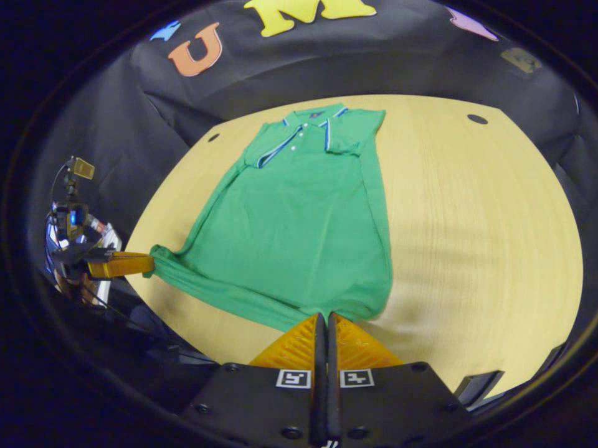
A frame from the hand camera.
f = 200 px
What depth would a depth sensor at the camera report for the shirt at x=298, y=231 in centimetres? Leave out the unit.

26.2

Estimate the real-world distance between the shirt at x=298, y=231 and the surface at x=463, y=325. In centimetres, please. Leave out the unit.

23.8

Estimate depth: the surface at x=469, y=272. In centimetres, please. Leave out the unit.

15.0

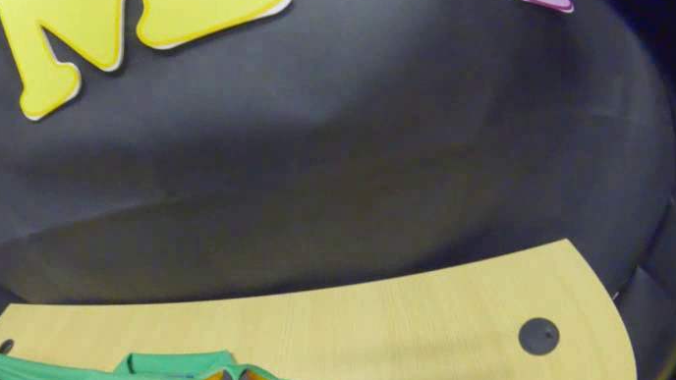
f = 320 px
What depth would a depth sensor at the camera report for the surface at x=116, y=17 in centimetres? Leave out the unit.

21.0

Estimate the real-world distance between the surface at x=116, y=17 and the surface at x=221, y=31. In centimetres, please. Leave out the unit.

11.4

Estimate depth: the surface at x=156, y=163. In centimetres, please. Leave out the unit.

29.0

